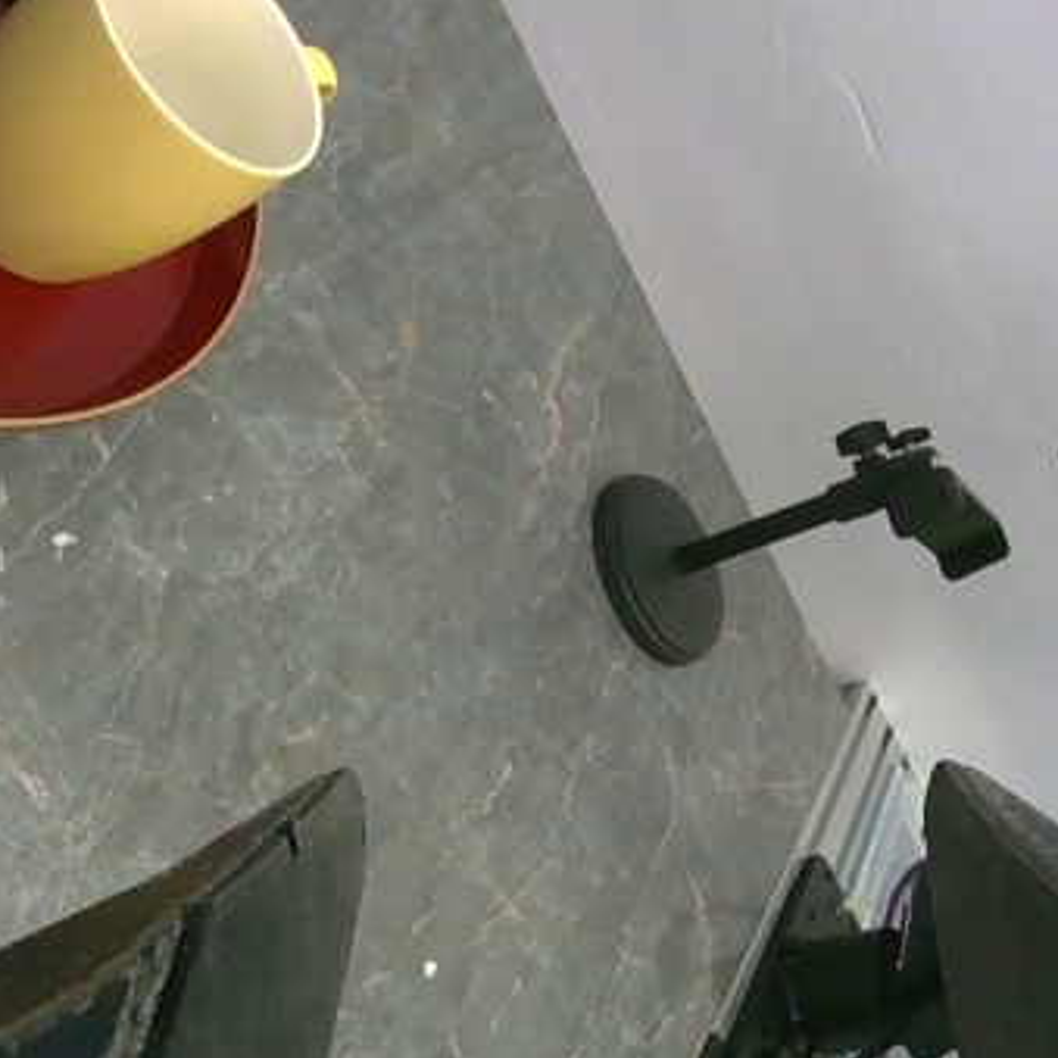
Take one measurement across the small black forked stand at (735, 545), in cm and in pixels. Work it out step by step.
Actual span ≈ 18.6 cm
Edge pixels: (607, 586), (952, 477)
Span in pixels = √((952 - 607)² + (586 - 477)²) = 362 px
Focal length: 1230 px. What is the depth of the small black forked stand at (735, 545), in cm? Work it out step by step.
Distance = focal length × actual span / span in pixels = 1230 × 18.6 / 362 = 63.2 cm
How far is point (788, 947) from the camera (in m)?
0.68
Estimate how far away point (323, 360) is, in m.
0.52
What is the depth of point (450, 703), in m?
0.52
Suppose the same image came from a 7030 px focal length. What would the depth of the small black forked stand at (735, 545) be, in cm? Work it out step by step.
Distance = focal length × actual span / span in pixels = 7030 × 18.6 / 362 = 361.2 cm
